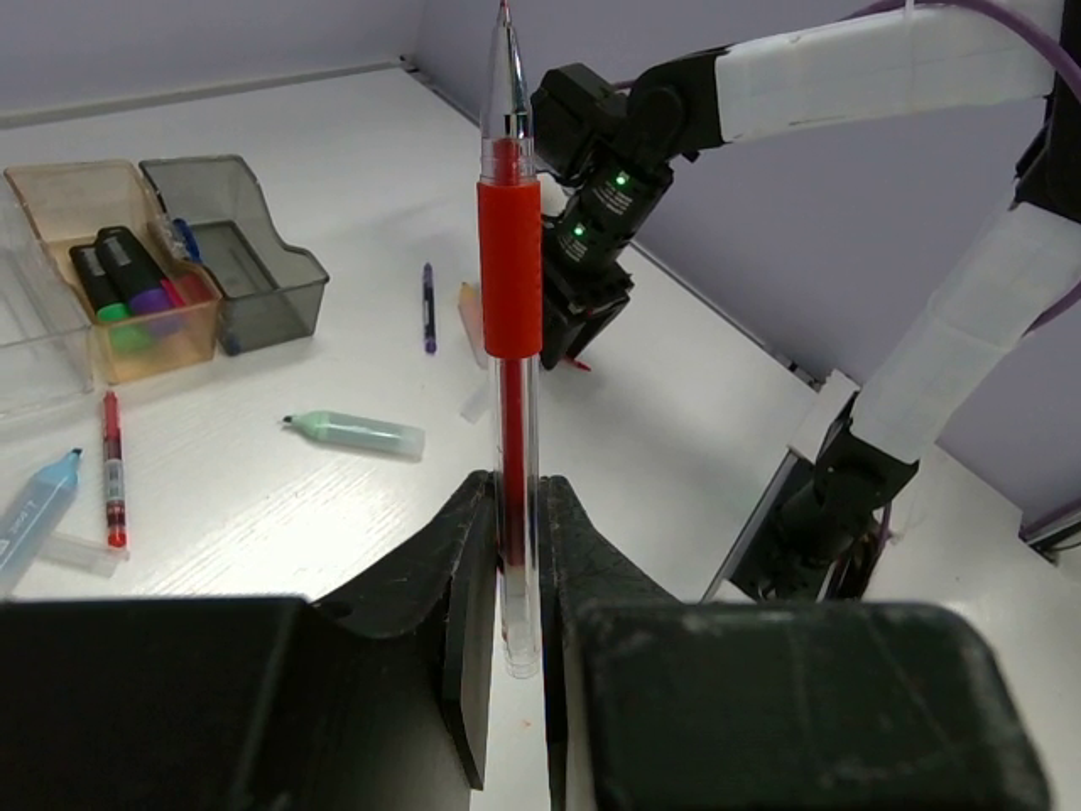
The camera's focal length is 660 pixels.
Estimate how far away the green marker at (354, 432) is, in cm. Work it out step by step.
Physical span ≈ 10.3 cm
Edge pixels: (284, 418), (423, 446)
Apparent span = √((423 - 284)² + (446 - 418)²) = 142 px
Distance from the camera = focal length · physical span / apparent span = 660 · 10.3 / 142 = 47.9 cm
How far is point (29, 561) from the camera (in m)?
0.362
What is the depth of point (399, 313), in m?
0.595
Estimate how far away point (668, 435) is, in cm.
63.1
